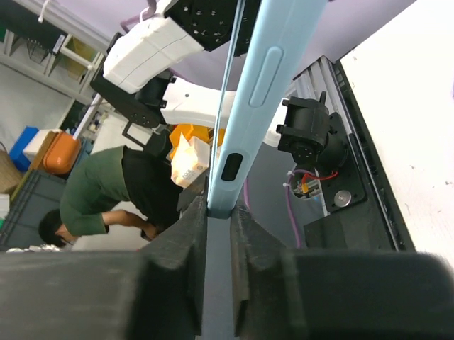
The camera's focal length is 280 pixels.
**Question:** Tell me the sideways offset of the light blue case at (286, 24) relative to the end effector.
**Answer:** Something like 16 mm right.

